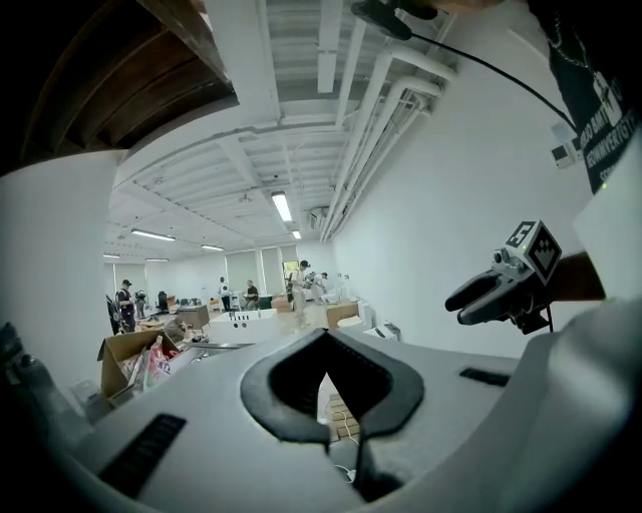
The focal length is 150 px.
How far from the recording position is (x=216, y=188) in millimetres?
2054

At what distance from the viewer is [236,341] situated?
2875 millimetres

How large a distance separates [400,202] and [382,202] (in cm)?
42.1

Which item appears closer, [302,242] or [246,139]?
[246,139]

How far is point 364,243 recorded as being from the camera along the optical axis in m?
2.815

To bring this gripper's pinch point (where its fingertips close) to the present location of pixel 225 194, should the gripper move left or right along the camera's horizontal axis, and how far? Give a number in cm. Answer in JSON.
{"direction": "left", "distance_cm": 144.6}

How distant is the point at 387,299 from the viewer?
83.04 inches

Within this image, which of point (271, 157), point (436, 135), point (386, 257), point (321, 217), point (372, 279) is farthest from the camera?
point (321, 217)

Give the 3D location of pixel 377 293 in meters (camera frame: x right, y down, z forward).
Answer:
(0.941, 0.646, 2.461)

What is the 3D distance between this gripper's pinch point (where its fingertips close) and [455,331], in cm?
145.6

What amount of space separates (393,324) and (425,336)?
2.254 ft

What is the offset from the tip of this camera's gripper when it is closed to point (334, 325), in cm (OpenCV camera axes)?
(23.9, 138.2, 282.7)

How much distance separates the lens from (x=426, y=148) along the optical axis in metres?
0.953

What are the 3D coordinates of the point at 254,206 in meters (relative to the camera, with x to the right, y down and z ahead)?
(-1.468, -1.048, 3.021)

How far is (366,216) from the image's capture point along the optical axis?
253.7 centimetres

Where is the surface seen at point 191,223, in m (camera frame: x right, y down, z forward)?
(-3.254, -0.782, 3.023)

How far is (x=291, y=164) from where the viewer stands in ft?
6.225

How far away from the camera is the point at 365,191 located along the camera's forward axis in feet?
7.928

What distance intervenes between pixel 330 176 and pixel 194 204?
103.58 inches

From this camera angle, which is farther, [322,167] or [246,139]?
[322,167]

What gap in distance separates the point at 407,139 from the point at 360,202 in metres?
1.597

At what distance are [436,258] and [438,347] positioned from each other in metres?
0.859

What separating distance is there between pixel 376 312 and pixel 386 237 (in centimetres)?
139.7

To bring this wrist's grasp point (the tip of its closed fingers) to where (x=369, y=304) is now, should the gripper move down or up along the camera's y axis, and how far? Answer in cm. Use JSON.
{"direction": "down", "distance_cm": 91.5}

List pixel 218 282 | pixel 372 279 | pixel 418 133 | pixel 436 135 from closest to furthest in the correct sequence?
pixel 436 135 < pixel 418 133 < pixel 372 279 < pixel 218 282

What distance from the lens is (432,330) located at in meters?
1.191
